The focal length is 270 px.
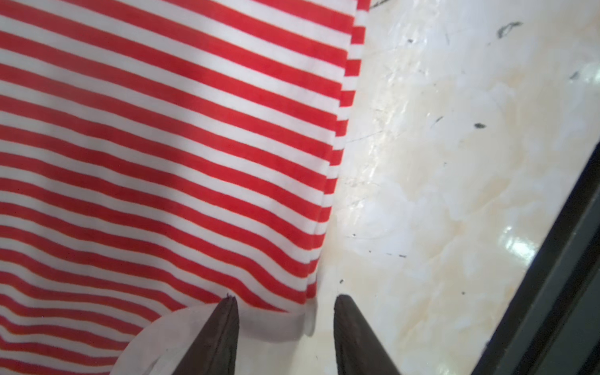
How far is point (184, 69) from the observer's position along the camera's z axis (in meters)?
0.086

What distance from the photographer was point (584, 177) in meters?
0.113

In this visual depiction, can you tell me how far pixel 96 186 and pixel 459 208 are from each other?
5.58 inches

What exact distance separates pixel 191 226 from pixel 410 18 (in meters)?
0.106

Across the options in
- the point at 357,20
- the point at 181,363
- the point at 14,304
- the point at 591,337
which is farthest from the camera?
the point at 591,337

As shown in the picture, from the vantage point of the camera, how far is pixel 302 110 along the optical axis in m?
0.094

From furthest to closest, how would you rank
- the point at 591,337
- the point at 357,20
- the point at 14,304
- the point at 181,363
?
1. the point at 591,337
2. the point at 14,304
3. the point at 357,20
4. the point at 181,363

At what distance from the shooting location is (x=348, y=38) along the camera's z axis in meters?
0.088

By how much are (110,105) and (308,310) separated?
109mm

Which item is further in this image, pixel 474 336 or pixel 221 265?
pixel 474 336

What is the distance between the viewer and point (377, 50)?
9.1 centimetres

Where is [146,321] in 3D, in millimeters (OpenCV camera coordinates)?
(-67, 54, 116)

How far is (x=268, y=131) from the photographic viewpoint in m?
0.095

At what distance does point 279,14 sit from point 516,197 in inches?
4.43

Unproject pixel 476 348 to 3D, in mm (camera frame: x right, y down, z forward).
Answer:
(81, 69, 136)

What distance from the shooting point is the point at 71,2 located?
0.077 m

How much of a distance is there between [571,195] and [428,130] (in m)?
0.066

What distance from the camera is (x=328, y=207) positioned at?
10.6cm

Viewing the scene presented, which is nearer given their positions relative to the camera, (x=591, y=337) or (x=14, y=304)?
(x=14, y=304)

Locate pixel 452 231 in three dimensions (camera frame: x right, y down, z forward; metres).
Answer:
(0.062, 0.016, 0.116)

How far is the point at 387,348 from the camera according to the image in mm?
131

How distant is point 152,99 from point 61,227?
6.1 cm
